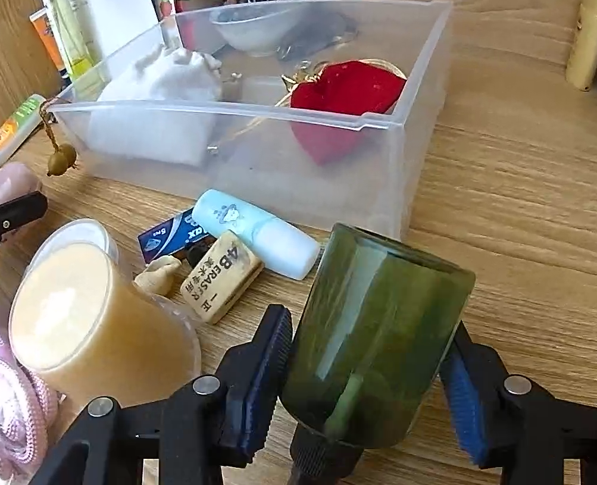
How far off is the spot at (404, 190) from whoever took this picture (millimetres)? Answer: About 138 millimetres.
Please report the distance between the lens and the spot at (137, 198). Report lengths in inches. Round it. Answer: It's 9 inches away.
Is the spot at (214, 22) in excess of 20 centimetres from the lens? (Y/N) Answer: Y
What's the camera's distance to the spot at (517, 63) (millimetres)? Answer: 274 millimetres or so.
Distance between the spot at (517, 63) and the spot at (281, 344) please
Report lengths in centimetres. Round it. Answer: That's roughly 34 centimetres.
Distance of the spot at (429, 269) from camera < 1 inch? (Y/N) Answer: N
